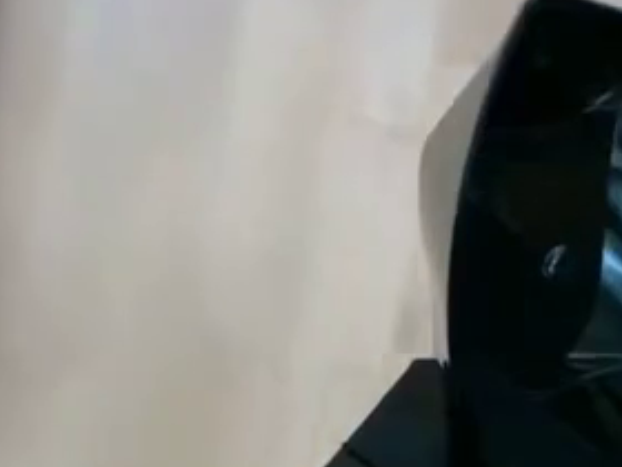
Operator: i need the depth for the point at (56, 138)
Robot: 35 cm.
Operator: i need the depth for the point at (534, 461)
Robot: 7 cm.
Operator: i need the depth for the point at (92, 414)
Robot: 33 cm.
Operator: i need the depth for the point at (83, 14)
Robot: 36 cm.
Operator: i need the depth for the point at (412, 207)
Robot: 33 cm.
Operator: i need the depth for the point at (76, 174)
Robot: 35 cm.
